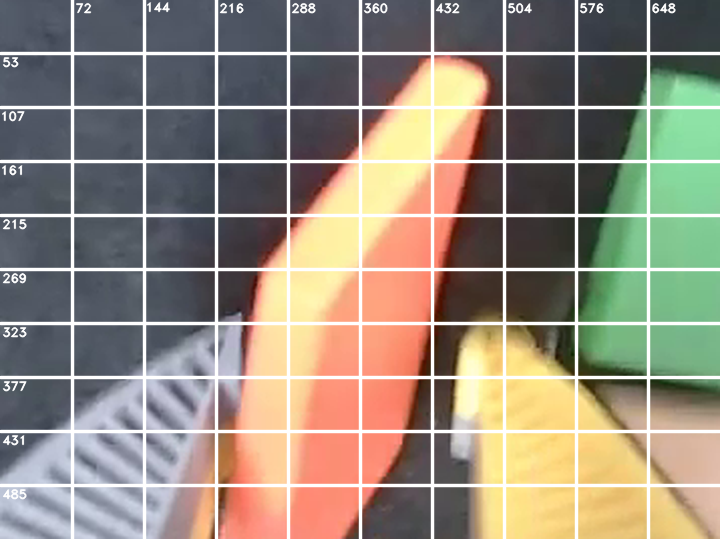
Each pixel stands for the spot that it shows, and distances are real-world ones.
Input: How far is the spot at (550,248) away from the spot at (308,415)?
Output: 0.045 m
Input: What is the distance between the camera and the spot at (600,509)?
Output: 0.094 m
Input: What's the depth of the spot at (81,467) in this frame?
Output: 0.096 m
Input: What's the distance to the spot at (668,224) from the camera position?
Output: 0.107 m
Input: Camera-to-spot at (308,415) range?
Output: 0.099 m
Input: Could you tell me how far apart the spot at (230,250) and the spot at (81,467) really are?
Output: 0.037 m
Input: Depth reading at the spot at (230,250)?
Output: 0.123 m
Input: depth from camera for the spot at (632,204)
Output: 0.109 m
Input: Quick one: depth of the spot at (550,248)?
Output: 0.126 m
